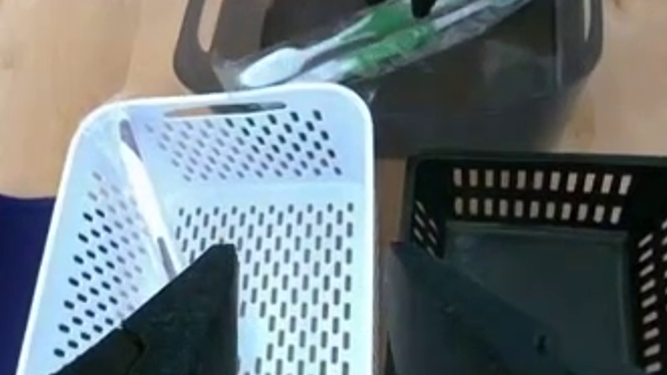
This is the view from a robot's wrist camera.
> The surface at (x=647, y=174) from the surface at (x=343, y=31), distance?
Roughly 16.8 centimeters
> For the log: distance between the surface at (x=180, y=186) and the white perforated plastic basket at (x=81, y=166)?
Roughly 7.4 centimeters
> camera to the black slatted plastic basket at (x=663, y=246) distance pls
Roughly 28.7 centimeters
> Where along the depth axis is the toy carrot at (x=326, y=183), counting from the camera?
Toy carrot not found
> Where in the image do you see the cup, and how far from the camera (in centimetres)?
No cup visible
